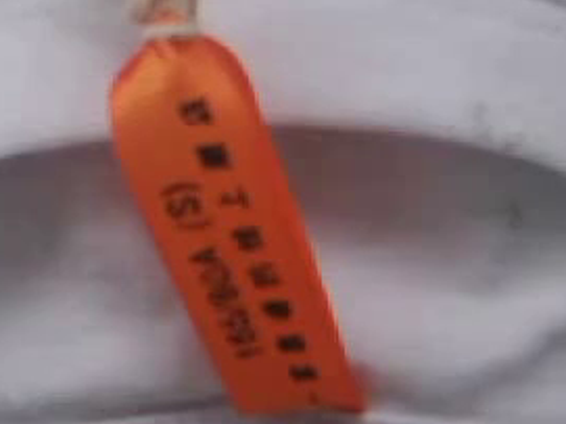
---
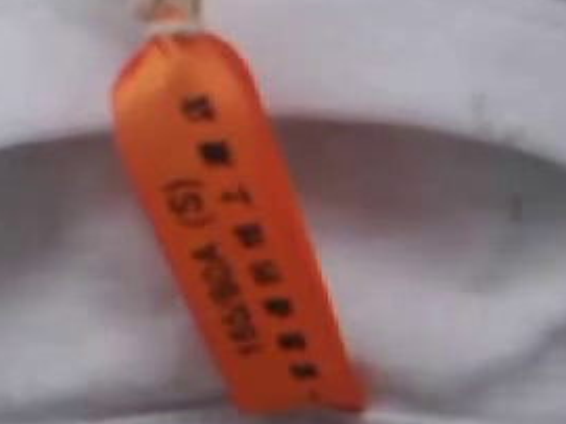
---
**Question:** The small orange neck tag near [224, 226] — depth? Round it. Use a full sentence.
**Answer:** From the viewpoint of this photo, the small orange neck tag near [224, 226] is 10cm away.

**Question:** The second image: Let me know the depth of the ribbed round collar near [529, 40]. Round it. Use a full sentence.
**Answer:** Along the camera's viewing axis, the ribbed round collar near [529, 40] is 11cm out.

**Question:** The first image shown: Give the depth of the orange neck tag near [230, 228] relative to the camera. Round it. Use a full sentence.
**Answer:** The distance between the camera and the orange neck tag near [230, 228] comes out to 10cm.

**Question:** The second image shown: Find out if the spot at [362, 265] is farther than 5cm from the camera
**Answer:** yes

